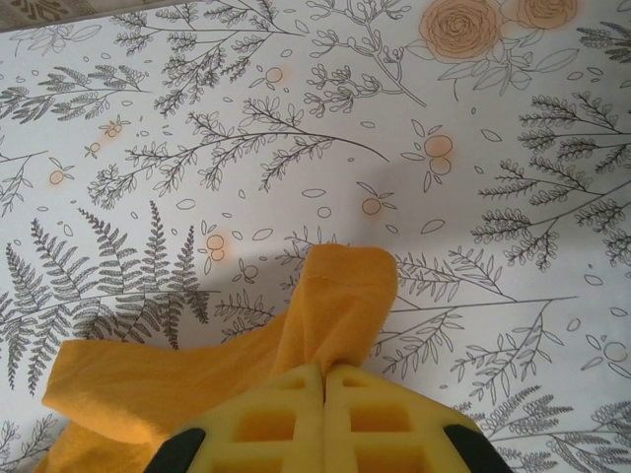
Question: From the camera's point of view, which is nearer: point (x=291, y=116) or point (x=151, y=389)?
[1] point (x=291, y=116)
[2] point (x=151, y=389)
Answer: 2

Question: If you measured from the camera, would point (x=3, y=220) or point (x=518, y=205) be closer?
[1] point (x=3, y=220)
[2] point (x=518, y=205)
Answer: 2

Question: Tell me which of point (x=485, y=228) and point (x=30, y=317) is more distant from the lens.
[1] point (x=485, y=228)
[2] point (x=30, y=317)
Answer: 2

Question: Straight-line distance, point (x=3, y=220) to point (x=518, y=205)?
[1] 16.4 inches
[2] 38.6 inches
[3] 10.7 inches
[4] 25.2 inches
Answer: 3

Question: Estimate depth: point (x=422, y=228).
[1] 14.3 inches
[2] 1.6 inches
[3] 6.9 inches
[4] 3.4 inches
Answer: 3

